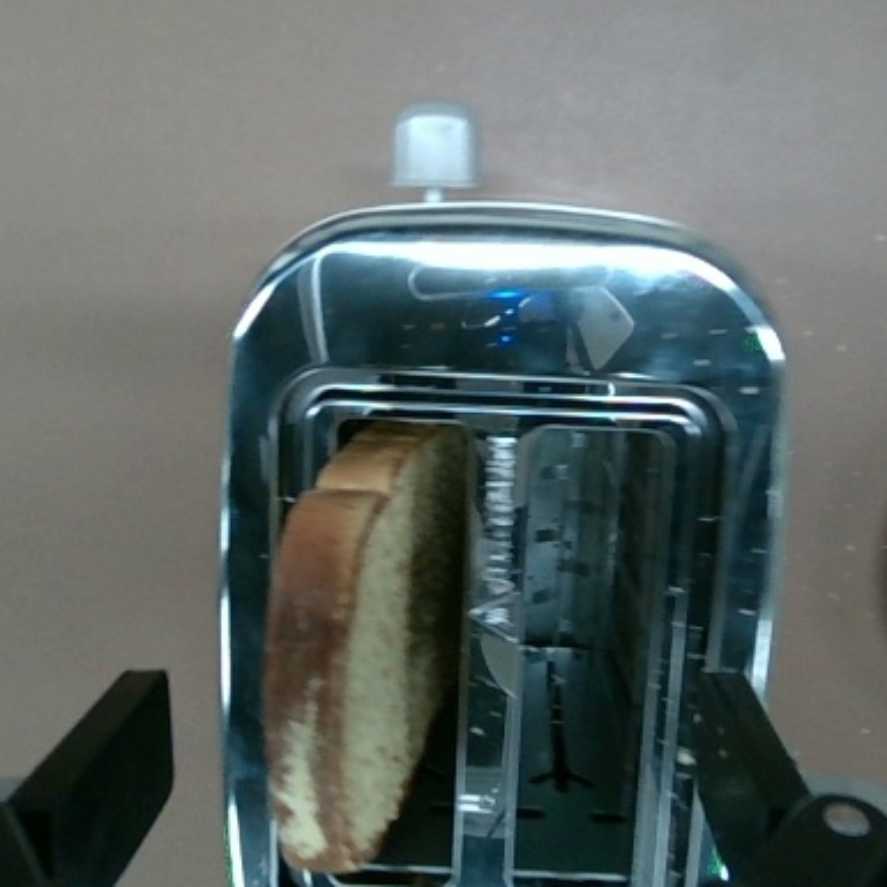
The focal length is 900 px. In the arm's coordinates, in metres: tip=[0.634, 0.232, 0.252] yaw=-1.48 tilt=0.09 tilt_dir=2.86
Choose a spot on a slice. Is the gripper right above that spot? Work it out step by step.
Slice: pixel (367, 643)
Spot straight below the gripper: (463, 538)
Gap right in the picture ≈ -0.021 m
Gap up in the picture ≈ -0.014 m
Picture right, in the arm's axes = (cos(yaw), sin(yaw)) = (cos(-1.48), sin(-1.48)) = (0.091, -0.996)
Picture up, in the arm's axes = (-sin(yaw), cos(yaw)) = (0.996, 0.091)
Move = gap right × picture right + gap up × picture up = -0.021 × (0.091, -0.996) + (-0.014) × (0.996, 0.091) = (-0.016, 0.020) m
Goal = tip + move = (0.634, 0.232) + (-0.016, 0.020) = (0.618, 0.252) m
Length of the move = √((-0.016)² + 0.020²) = 0.026 m
Lined up (within 0.02 m)? 0.026 ≥ 0.02, so no
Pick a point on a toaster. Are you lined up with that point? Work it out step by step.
Toaster: pixel (508, 551)
Spot straight below the gripper: (463, 538)
Gap right in the picture ≈ 0.012 m
Gap up in the picture ≈ -0.004 m
Picture right, in the arm's axes = (cos(yaw), sin(yaw)) = (cos(-1.48), sin(-1.48)) = (0.091, -0.996)
Picture up, in the arm's axes = (-sin(yaw), cos(yaw)) = (0.996, 0.091)
Move = gap right × picture right + gap up × picture up = 0.012 × (0.091, -0.996) + (-0.004) × (0.996, 0.091) = (-0.003, -0.012) m
Goal = tip + move = (0.634, 0.232) + (-0.003, -0.012) = (0.631, 0.220) m
Length of the move = √((-0.003)² + (-0.012)²) = 0.012 m
Lined up (within 0.02 m)? 0.012 < 0.02, so yes
